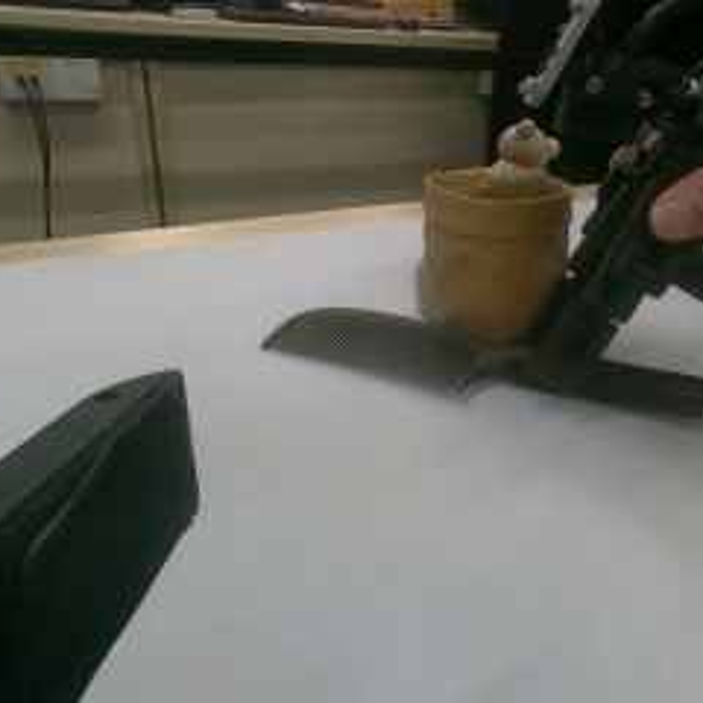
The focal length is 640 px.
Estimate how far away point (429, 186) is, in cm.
32.1
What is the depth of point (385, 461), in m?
0.250
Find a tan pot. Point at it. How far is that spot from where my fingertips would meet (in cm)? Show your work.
Where the fingertips would meet: at (488, 394), depth ≈ 11.4 cm
Tan pot: at (493, 247), depth ≈ 31.1 cm
Ahead = object depth − fingertip depth = 31.1 − 11.4 = 19.7 cm
Right of the fingertips ≈ 1.9 cm
Down from the fingertips ≈ -5.9 cm
Distance = √(ahead² + right² + down²) = √(19.7² + 1.9² + (-5.9)²) = 20.7 cm
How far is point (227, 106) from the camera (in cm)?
146.3
